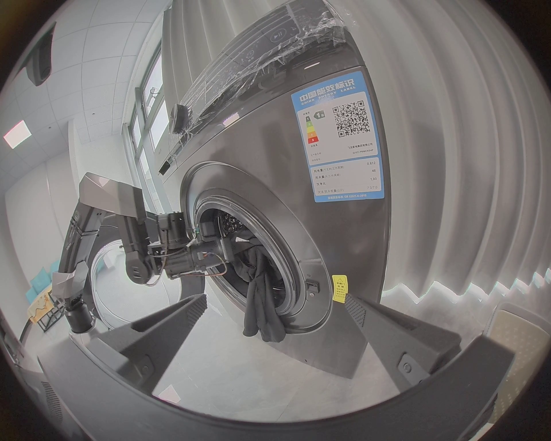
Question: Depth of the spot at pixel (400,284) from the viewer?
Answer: 21.6 inches

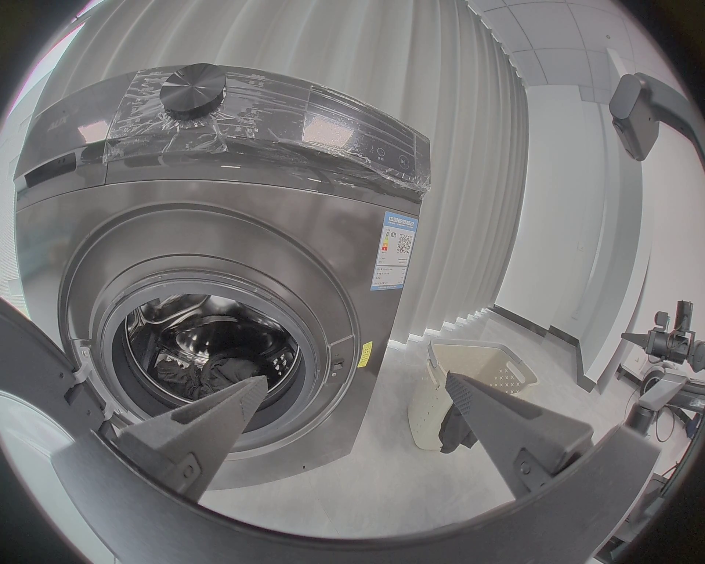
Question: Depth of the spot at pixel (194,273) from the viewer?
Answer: 6.2 inches

